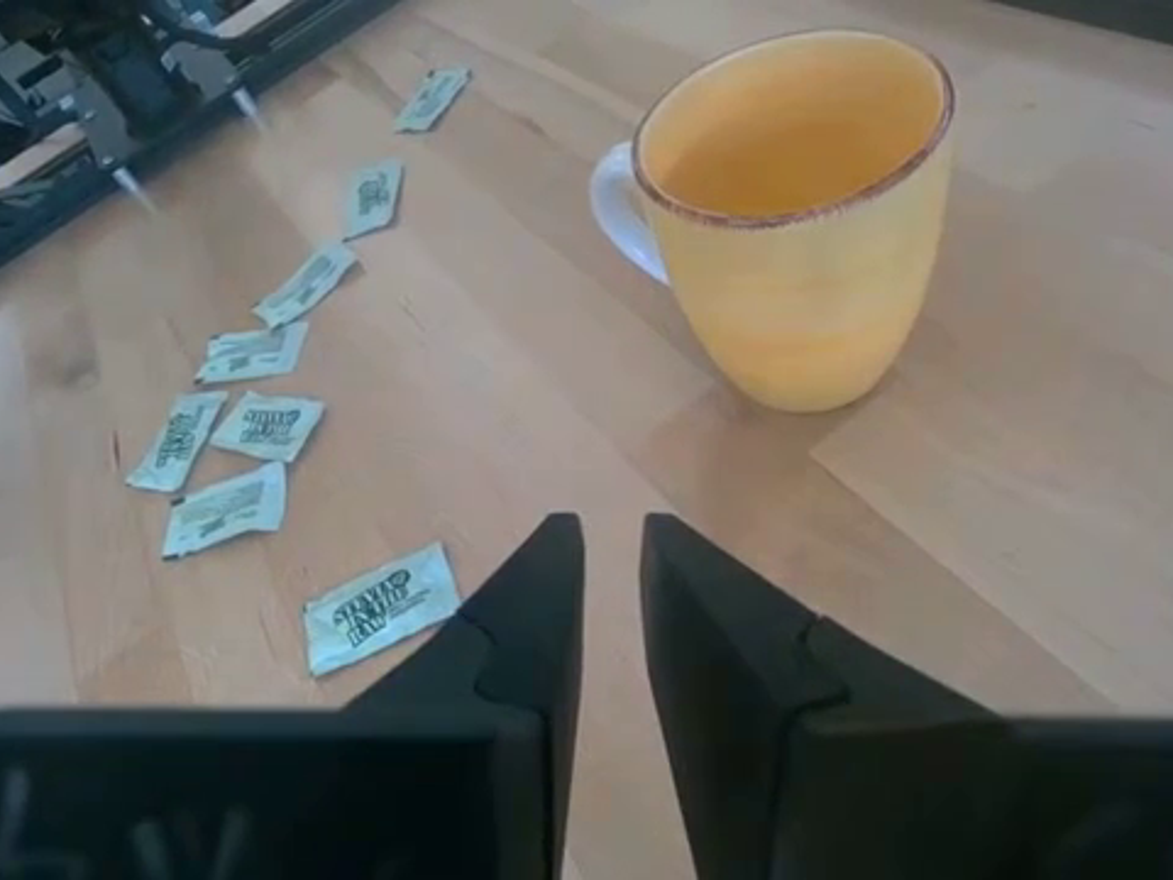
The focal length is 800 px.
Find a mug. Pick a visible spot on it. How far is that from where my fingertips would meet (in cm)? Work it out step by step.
Where the fingertips would meet: at (613, 576), depth ≈ 10.9 cm
Mug: at (785, 160), depth ≈ 26.1 cm
Ahead = object depth − fingertip depth = 26.1 − 10.9 = 15.2 cm
Right of the fingertips ≈ 7.2 cm
Down from the fingertips ≈ -11.1 cm
Distance = √(ahead² + right² + down²) = √(15.2² + 7.2² + (-11.1)²) = 20.2 cm
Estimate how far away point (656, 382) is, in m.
0.318
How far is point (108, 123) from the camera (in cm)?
60.5
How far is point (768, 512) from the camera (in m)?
0.269
